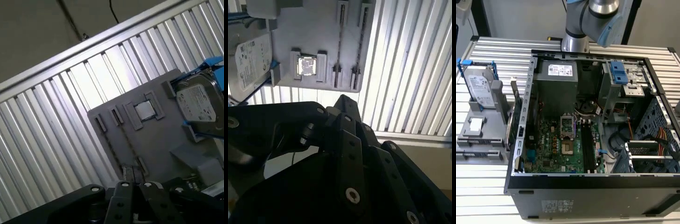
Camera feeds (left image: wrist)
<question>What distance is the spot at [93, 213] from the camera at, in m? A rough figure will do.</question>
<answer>Estimated at 0.10 metres.</answer>
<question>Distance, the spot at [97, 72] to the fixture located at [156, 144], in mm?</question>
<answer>187 millimetres</answer>
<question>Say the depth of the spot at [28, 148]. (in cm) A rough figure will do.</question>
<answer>38 centimetres, roughly.</answer>
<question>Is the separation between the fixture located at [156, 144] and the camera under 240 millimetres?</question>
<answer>No</answer>
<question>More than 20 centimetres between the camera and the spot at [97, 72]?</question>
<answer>Yes</answer>
